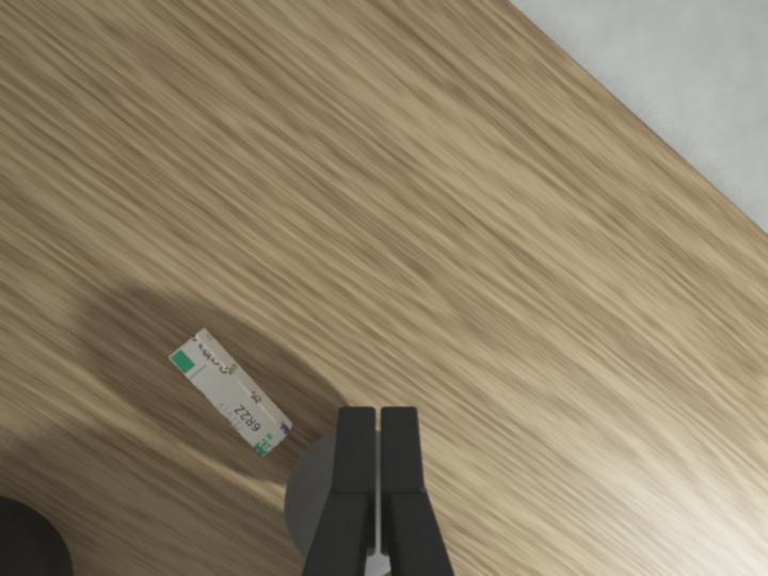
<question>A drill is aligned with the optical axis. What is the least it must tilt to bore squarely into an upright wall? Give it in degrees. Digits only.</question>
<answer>81</answer>
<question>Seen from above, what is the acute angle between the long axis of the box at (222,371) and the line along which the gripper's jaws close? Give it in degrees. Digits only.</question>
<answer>51</answer>
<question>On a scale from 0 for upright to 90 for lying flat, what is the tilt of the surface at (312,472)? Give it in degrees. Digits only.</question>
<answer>26</answer>
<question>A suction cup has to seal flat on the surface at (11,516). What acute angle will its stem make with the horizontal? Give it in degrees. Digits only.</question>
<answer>18</answer>
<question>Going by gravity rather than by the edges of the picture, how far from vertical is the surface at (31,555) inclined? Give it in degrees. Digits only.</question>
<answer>15</answer>
